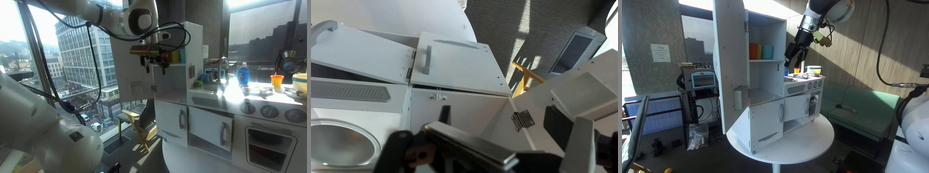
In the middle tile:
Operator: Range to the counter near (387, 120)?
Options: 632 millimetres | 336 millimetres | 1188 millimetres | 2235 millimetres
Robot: 336 millimetres
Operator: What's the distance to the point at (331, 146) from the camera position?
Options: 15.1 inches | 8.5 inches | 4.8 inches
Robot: 15.1 inches
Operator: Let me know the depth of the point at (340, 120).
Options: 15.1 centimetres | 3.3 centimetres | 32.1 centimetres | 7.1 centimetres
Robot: 32.1 centimetres
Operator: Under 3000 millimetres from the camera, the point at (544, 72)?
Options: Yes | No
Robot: Yes
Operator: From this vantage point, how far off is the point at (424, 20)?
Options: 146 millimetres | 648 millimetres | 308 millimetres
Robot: 648 millimetres
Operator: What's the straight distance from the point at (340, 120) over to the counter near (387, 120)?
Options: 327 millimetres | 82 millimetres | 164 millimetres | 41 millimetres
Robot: 82 millimetres
